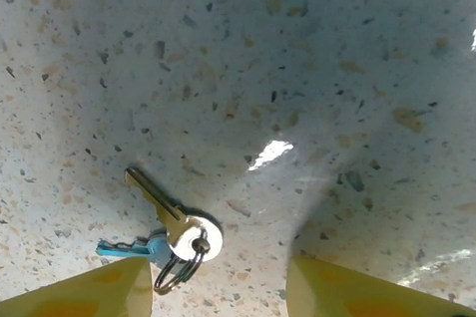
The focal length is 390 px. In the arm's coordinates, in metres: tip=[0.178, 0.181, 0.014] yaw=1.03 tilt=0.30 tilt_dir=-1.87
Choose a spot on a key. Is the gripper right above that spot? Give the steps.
Key: pixel (193, 234)
Spot straight below the gripper: (227, 252)
Error right in the picture: about -0.008 m
Error up in the picture: about 0.006 m
Picture right, in the arm's axes = (cos(yaw), sin(yaw)) = (cos(1.03), sin(1.03)) = (0.515, 0.857)
Picture up, in the arm's axes = (-sin(yaw), cos(yaw)) = (-0.857, 0.515)
Move = error right * picture right + error up * picture up = -0.008 * (0.515, 0.857) + 0.006 * (-0.857, 0.515) = (-0.009, -0.004) m
Goal = tip + move = (0.178, 0.181) + (-0.009, -0.004) = (0.169, 0.177) m
Distance to move = sqrt((-0.009)^2 + (-0.004)^2) = 0.010 m
Lined up (within 0.02 m)? 0.010 < 0.02, so yes
